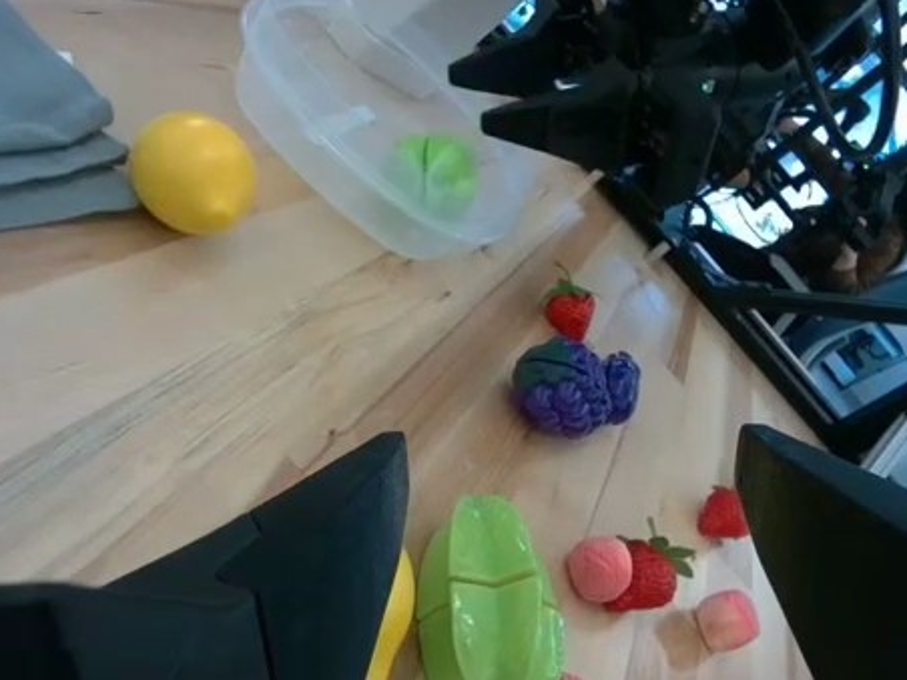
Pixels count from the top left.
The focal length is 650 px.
Q: If the yellow toy lemon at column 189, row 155 were picked up and set down at the red strawberry at column 661, row 558, which way would it have moved across the image: left or right?
[A] left
[B] right
A: [B] right
Q: To get to the yellow toy lemon, does the red strawberry at column 661, row 558 need to travel up or down in the frame?
[A] up
[B] down
A: [A] up
Q: would the gripper's fingertips end up beyond the yellow toy lemon after going 0.092 meters forward?
[A] Yes
[B] No
A: [B] No
Q: Is a 0.4 meters forward movement of the gripper going to undershoot the red strawberry at column 661, row 558 with the fingertips?
[A] No
[B] Yes
A: [A] No
